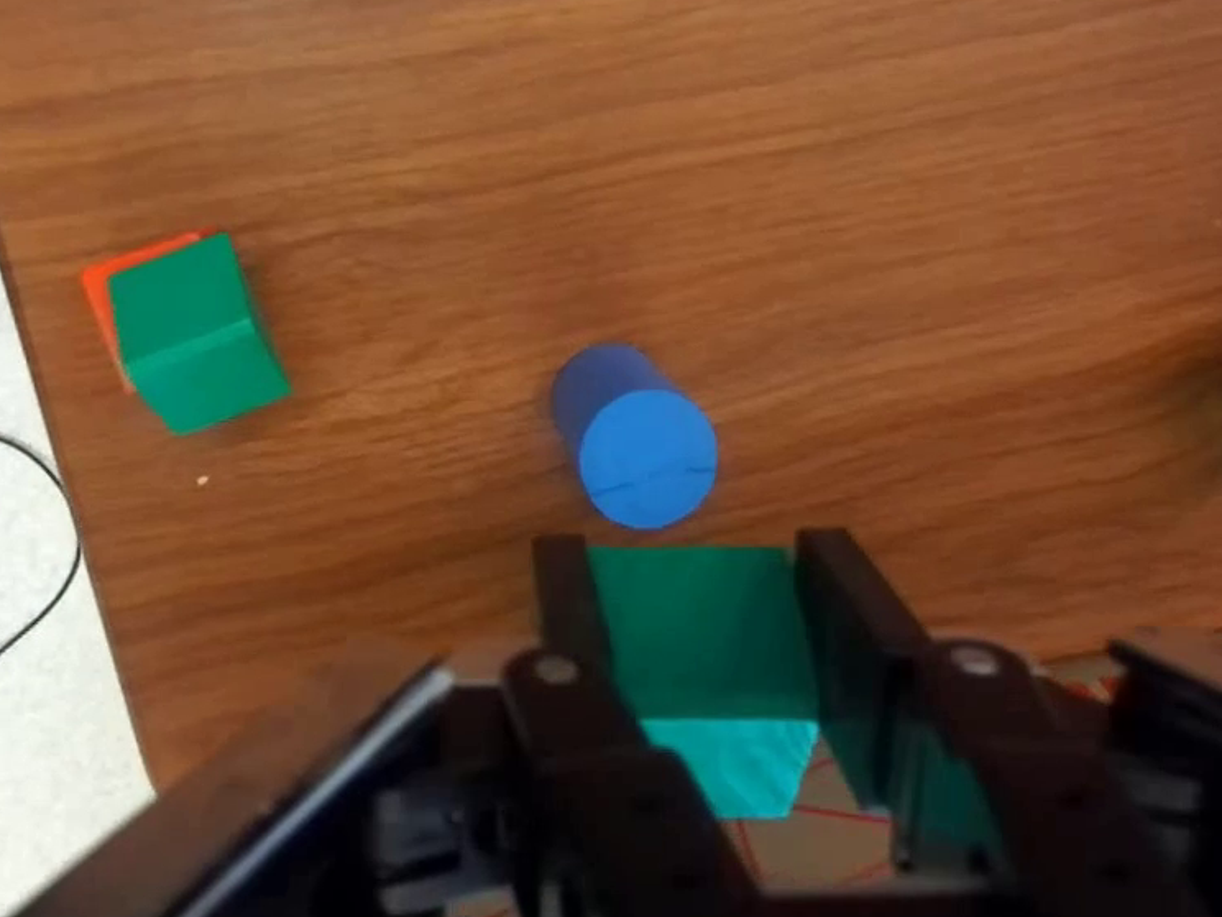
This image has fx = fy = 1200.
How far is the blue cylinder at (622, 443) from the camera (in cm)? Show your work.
True span ≈ 2.7 cm
Endpoints: (582, 484), (676, 390)
Span in pixels = √((676 - 582)² + (484 - 390)²) = 133 px
Distance from the camera = focal length · true span / span in pixels = 1200 · 2.7 / 133 = 24.4 cm
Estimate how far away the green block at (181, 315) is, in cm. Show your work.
True span ≈ 3.7 cm
Endpoints: (158, 258), (223, 420)
Span in pixels = √((223 - 158)² + (420 - 258)²) = 175 px
Distance from the camera = focal length · true span / span in pixels = 1200 · 3.7 / 175 = 25.4 cm
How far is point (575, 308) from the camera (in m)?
0.29
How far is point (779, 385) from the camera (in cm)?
30.0
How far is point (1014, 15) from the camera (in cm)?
28.1
